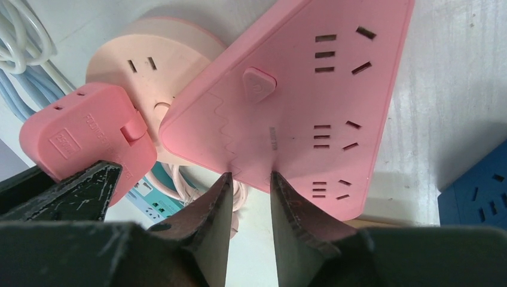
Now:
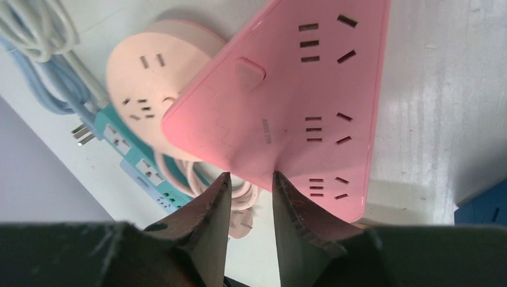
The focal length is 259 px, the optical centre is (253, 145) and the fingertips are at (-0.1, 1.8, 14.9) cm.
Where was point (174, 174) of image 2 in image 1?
[162, 182]
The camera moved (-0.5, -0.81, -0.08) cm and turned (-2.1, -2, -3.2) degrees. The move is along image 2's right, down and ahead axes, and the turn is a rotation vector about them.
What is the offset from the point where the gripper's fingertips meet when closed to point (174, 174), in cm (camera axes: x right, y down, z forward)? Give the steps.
Match in image 1: (162, 182)
Lens distortion: small
With the camera's turn undone = (162, 182) rotated by (2.1, 2, 3.2) degrees = (171, 167)
Disparity in y = 167 − 174 = -7 px, too small to triangulate
Depth ≈ 26.9 cm
Right of the camera = (x − centre x) × depth ÷ focal length = (174 − 253) × 26.9 ÷ 259 = -8.2 cm
Down from the camera = (y − centre y) × depth ÷ focal length = (174 − 145) × 26.9 ÷ 259 = 3.0 cm
Offset = (right, down, depth) − fingertips = (-8.2, 3.0, 26.9) − (-0.1, 1.8, 14.9) = (-8.1, 1.2, 12.0) cm
If I closed now, would that point be between the fingertips? no
